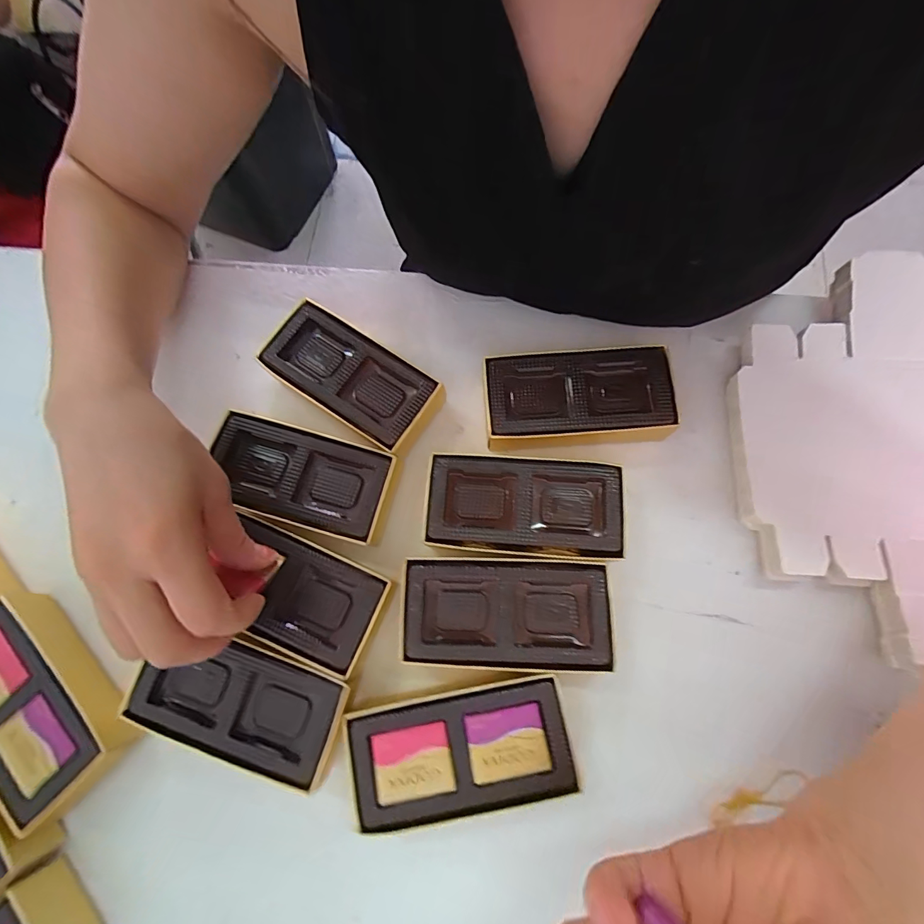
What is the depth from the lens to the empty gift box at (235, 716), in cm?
24.4
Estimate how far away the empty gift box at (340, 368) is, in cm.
29.5
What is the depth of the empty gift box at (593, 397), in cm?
28.1
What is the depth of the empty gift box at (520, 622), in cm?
25.4
